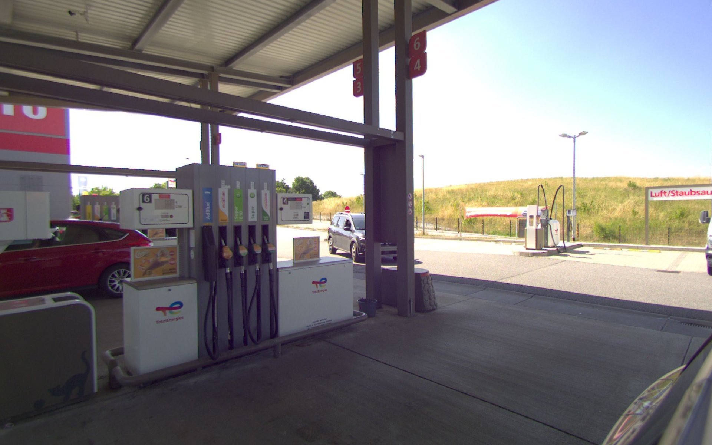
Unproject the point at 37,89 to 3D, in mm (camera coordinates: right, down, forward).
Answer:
(-2717, -1068, 3186)

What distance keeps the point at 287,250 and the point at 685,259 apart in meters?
14.5

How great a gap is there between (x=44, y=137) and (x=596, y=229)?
141ft

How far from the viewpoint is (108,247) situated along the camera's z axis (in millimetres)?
6883

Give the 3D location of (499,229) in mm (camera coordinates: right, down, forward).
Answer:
(14737, 1086, 36553)

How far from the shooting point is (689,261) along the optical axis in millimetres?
11436

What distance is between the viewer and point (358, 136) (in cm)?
584

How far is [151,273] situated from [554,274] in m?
9.05

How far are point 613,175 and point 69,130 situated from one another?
67314 millimetres

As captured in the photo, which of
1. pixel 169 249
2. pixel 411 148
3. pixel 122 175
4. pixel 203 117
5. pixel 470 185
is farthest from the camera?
pixel 470 185

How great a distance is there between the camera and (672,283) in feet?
27.1

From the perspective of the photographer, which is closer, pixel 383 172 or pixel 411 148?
pixel 411 148

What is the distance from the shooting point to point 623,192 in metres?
42.5

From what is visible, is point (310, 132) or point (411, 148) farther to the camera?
point (411, 148)

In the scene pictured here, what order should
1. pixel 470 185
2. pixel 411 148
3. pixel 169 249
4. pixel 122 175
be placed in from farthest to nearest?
pixel 470 185 > pixel 122 175 > pixel 411 148 > pixel 169 249

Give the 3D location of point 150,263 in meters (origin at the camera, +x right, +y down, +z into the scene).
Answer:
(-1.94, 0.42, 3.57)

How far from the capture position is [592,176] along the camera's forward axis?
56808 millimetres

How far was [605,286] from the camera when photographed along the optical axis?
790cm

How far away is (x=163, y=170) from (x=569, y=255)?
1337 centimetres

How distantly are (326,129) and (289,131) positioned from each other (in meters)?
0.55

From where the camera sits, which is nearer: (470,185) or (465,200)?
(465,200)

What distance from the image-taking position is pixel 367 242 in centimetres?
617

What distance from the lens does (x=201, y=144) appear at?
11.2 metres
